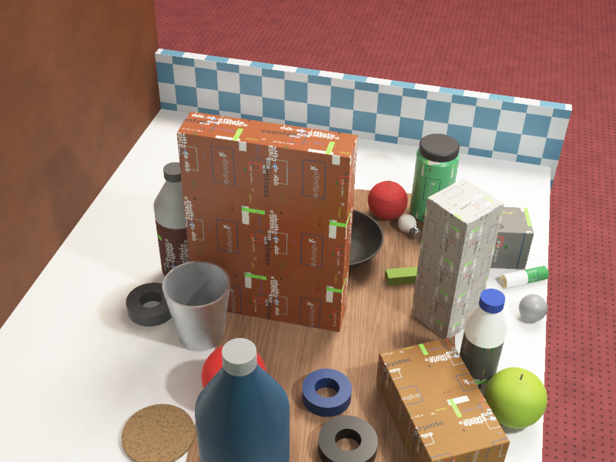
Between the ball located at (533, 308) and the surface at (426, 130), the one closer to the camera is the ball located at (533, 308).
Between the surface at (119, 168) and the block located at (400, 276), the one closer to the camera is the block located at (400, 276).
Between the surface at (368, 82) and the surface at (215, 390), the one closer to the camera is the surface at (215, 390).
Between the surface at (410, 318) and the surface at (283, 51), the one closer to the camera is the surface at (410, 318).
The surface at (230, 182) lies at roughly 1.03 meters from the camera.
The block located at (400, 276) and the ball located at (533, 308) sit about 0.20 meters from each other.
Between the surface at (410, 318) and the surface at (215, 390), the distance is 0.50 meters.
